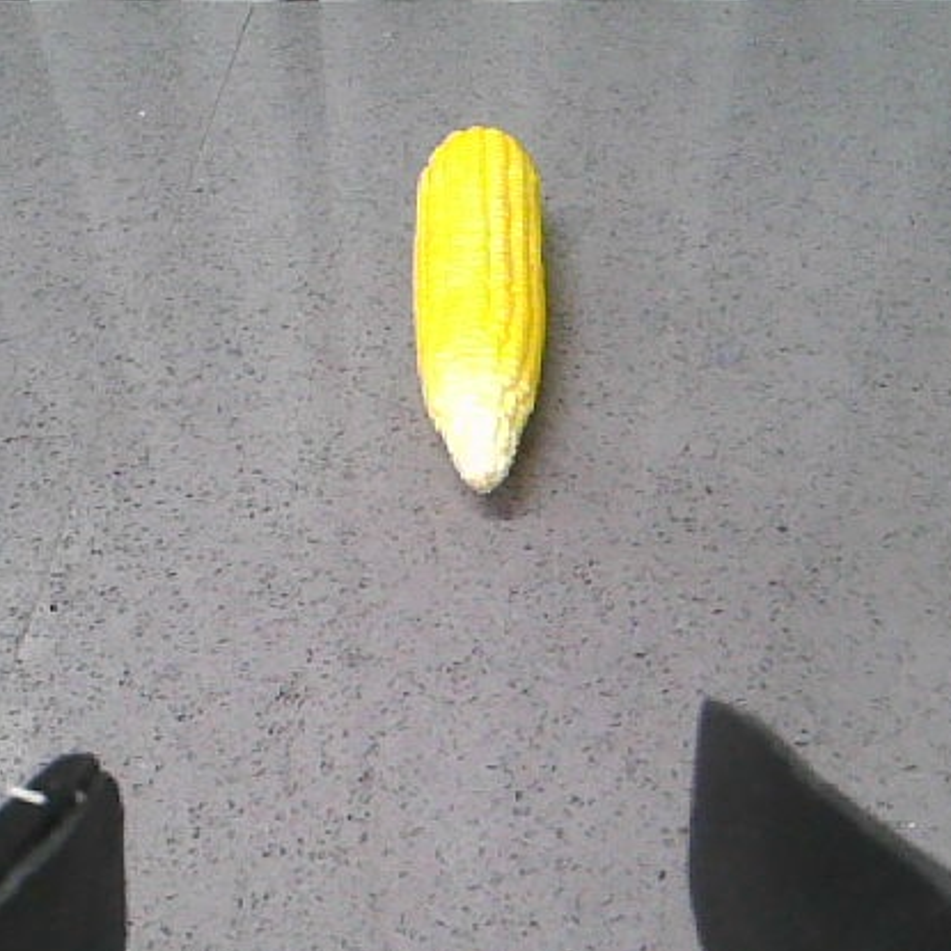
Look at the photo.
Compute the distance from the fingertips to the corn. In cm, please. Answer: Close to 32.7 centimetres.
